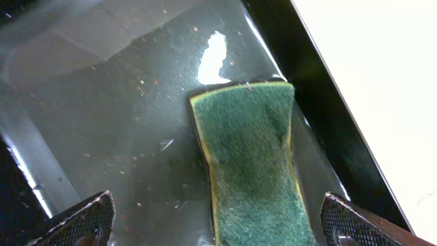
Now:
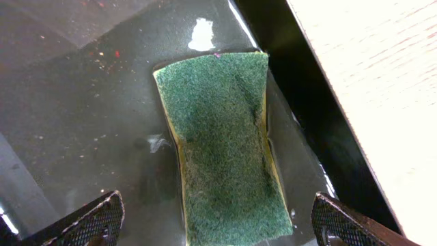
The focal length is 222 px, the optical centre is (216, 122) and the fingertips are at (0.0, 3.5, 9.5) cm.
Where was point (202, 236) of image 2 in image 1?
out of view
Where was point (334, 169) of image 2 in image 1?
[354, 188]
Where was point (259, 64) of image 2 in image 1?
[286, 96]
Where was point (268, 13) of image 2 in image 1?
[294, 49]
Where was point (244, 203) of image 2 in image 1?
[271, 221]
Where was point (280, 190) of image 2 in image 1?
[304, 209]
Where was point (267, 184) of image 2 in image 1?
[292, 203]
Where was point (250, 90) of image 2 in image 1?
[278, 118]
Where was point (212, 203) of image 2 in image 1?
[242, 220]
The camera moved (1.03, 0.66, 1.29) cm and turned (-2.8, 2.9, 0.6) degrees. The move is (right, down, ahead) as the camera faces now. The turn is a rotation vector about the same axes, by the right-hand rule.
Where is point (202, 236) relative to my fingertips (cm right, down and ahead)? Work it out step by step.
Same point in image 1: out of view, so can't triangulate
Depth ≈ 10.5 cm
Right of the camera = (x − centre x) × depth / focal length = (202 − 216) × 10.5 / 222 = -0.7 cm
Down from the camera = (y − centre y) × depth / focal length = (236 − 122) × 10.5 / 222 = 5.4 cm
Offset = (right, down, depth) − fingertips = (-0.7, 5.4, 10.5) − (0.0, 3.5, 9.5) = (-0.7, 1.9, 1.0) cm
Between the fingers? no
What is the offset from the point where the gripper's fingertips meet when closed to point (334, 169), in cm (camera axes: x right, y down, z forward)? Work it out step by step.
Same point in image 1: (354, 188)
Lens distortion: small
With the camera's turn undone = (354, 188) rotated by (2.8, -2.9, -0.6) degrees = (338, 173)
Parallax in x = 338 − 334 = 4 px, too small to triangulate
Depth ≈ 12.2 cm
Right of the camera = (x − centre x) × depth / focal length = (334 − 216) × 12.2 / 222 = 6.5 cm
Down from the camera = (y − centre y) × depth / focal length = (169 − 122) × 12.2 / 222 = 2.6 cm
Offset = (right, down, depth) − fingertips = (6.5, 2.6, 12.2) − (0.0, 3.5, 9.5) = (6.5, -0.9, 2.7) cm
Between the fingers? no
